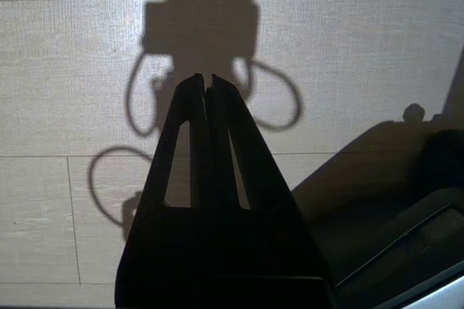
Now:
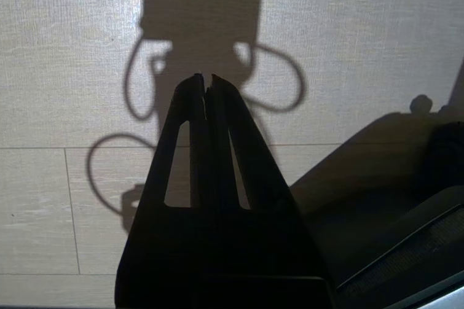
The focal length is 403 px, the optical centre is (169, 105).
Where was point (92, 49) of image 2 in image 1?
[95, 60]
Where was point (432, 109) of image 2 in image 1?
[424, 118]
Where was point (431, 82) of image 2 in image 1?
[422, 91]
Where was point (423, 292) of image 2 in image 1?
[414, 288]
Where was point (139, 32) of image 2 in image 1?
[141, 48]
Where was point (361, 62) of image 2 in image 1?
[354, 73]
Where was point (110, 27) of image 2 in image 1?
[112, 39]
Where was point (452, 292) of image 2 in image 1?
[442, 287]
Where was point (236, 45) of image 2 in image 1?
[234, 62]
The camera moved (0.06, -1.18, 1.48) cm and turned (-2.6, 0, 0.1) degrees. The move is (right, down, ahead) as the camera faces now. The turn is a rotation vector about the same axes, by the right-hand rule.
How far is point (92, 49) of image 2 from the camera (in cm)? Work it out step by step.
Match in image 1: (95, 60)
Lens distortion: small
Corrected for the turn = (95, 60) rotated by (2.6, 0, -0.1) degrees = (94, 42)
Disparity in y = 42 - 49 = -7 px, too small to triangulate
Depth by eye ≈ 46.7 cm
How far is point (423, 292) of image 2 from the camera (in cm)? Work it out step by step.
Match in image 1: (414, 288)
Lens distortion: small
Corrected for the turn = (414, 288) rotated by (2.6, 0, -0.1) degrees = (410, 266)
Disparity in y = 266 - 292 = -26 px
Pixels from centre = 266 - 105 = 161 px
Depth = (focal length · move down - pixels from centre · move ahead) / disparity = (403 · (-1.18) - 161 · 1.48) / (-26) = (-475.54 - 238.28) / (-26) = -713.82 / (-26) = 27.5 cm
